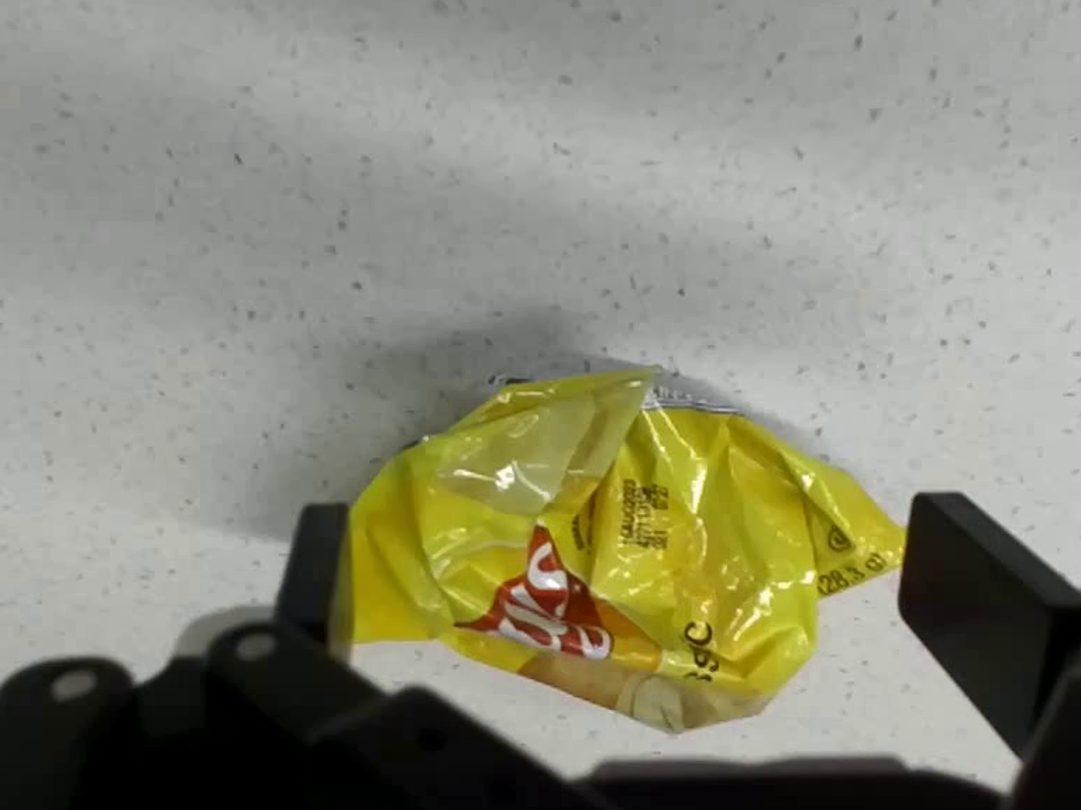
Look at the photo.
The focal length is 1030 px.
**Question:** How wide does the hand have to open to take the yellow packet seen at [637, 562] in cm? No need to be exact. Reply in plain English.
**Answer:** The yellow packet seen at [637, 562] measures 12 cm across.

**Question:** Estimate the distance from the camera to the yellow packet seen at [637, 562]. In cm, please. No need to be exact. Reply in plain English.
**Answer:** The range from the camera to the yellow packet seen at [637, 562] is 27 cm.

